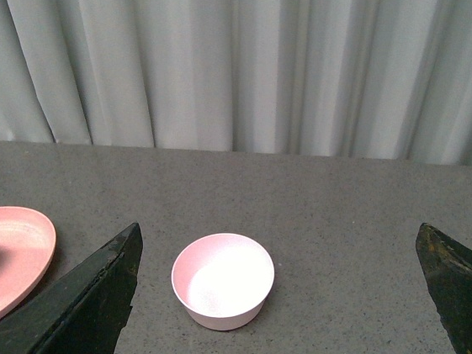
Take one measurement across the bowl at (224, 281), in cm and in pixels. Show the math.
Real size ≈ 12.0 cm
Opposite edges: (197, 323), (243, 236)
Size in the image = √((243 − 197)² + (323 − 236)²) = 98 px
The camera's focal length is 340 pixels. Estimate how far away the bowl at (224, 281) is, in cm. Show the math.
Depth = focal length × real size ÷ size in the image = 340 × 12.0 ÷ 98 = 41.6 cm
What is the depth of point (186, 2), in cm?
58.0
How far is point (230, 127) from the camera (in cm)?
72.6
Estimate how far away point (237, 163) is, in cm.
69.2
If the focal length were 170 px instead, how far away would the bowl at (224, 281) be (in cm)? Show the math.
Depth = focal length × real size ÷ size in the image = 170 × 12.0 ÷ 98 = 20.8 cm
